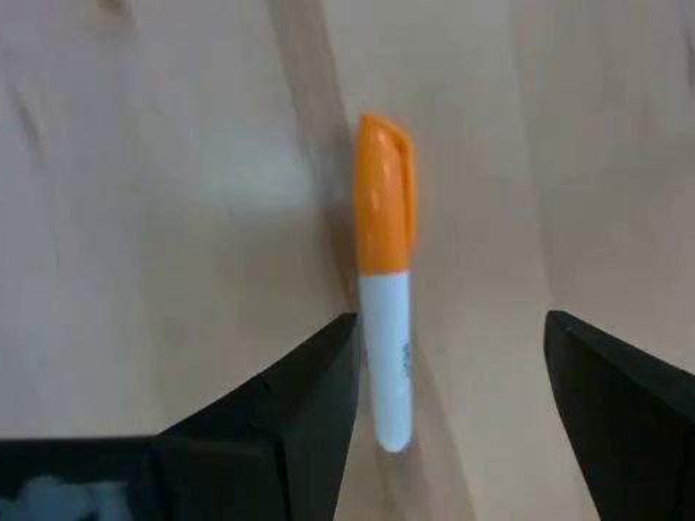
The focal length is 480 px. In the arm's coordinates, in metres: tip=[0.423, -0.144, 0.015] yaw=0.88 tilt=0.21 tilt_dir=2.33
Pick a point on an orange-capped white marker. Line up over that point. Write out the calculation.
Orange-capped white marker: pixel (385, 290)
Where the gripper would land: (453, 317)
Error right in the image ≈ -0.018 m
Error up in the image ≈ 0.010 m
Image right, in the arm's axes = (cos(yaw), sin(yaw)) = (cos(0.88), sin(0.88)) = (0.637, 0.771)
Image up, in the arm's axes = (-sin(yaw), cos(yaw)) = (-0.771, 0.637)
Move = error right × image right + error up × image up = -0.018 × (0.637, 0.771) + 0.010 × (-0.771, 0.637) = (-0.019, -0.008) m
Goal = tip + move = (0.423, -0.144) + (-0.019, -0.008) = (0.404, -0.152) m
Length of the move = √((-0.019)² + (-0.008)²) = 0.021 m
Lined up before moving (within 0.02 m)? 0.021 ≥ 0.02, so no
